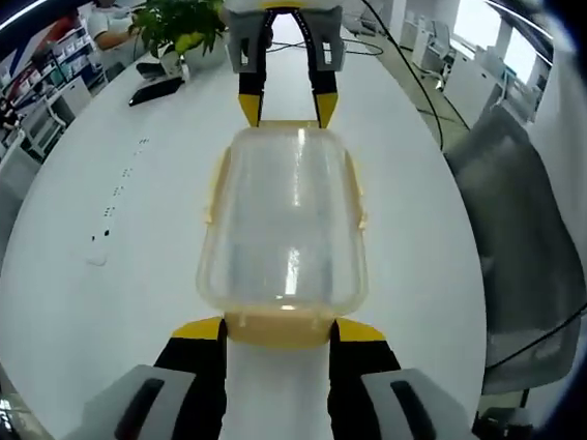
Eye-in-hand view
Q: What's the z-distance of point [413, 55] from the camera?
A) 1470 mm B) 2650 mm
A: B) 2650 mm
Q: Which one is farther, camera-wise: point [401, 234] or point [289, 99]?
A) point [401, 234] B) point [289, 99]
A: B) point [289, 99]
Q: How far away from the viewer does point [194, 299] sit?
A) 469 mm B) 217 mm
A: B) 217 mm
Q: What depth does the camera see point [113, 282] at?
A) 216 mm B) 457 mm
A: A) 216 mm
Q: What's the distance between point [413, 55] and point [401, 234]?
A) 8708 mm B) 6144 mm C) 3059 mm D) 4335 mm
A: D) 4335 mm
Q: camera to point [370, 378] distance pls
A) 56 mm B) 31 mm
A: A) 56 mm
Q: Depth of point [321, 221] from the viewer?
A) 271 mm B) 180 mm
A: B) 180 mm
